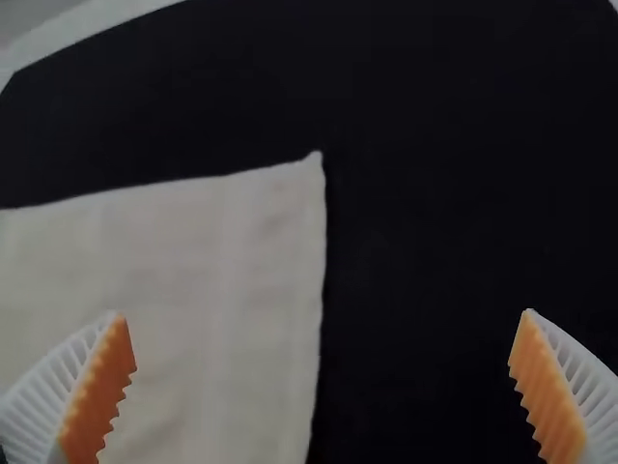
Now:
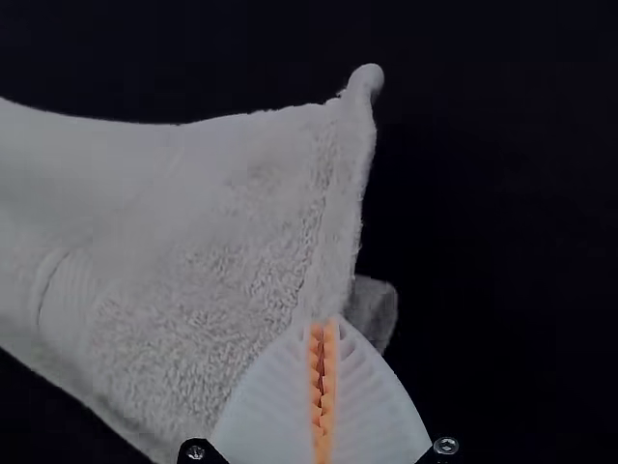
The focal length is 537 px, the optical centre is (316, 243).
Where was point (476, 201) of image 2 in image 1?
[353, 323]
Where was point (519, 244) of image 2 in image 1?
[379, 336]
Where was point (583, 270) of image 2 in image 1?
[414, 339]
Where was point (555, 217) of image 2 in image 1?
[395, 318]
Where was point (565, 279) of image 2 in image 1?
[405, 346]
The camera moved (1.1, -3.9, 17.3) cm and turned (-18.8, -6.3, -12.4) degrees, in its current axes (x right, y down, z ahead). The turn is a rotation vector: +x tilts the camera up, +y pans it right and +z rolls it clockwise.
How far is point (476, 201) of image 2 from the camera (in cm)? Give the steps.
Same point in image 1: (353, 323)
Lens distortion: too large to triangulate
Depth by eye: about 16.5 cm
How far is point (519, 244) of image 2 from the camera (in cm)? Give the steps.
Same point in image 1: (379, 336)
Lens distortion: too large to triangulate
Depth by eye: about 15.5 cm
